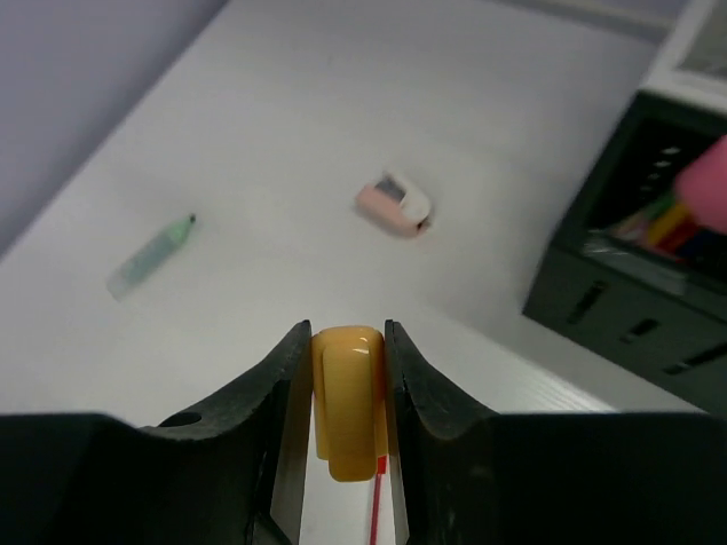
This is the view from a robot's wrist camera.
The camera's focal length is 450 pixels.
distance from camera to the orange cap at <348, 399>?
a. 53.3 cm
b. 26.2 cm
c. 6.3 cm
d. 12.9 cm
d.
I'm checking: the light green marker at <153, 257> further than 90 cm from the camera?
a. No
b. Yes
a.
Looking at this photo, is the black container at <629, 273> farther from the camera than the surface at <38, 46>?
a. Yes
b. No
b.
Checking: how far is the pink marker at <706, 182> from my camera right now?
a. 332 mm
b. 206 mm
b.
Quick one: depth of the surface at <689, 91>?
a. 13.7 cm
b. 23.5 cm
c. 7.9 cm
b.
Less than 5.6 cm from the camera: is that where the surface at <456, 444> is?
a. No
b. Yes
b.
